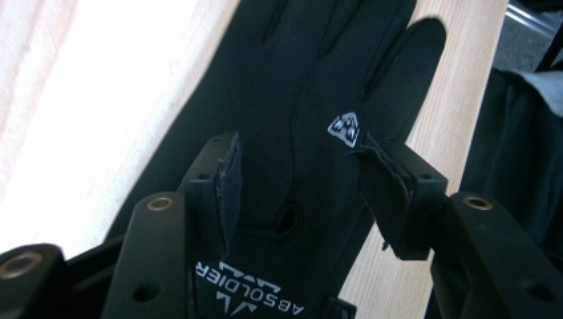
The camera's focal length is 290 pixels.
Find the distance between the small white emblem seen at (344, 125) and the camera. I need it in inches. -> Somewhere near 5.5 inches.
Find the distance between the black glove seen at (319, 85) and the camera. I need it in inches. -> Somewhere near 5.7 inches.
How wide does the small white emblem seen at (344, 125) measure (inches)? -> roughly 0.5 inches
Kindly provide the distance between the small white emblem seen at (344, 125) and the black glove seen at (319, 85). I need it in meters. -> Close to 0.024 meters.
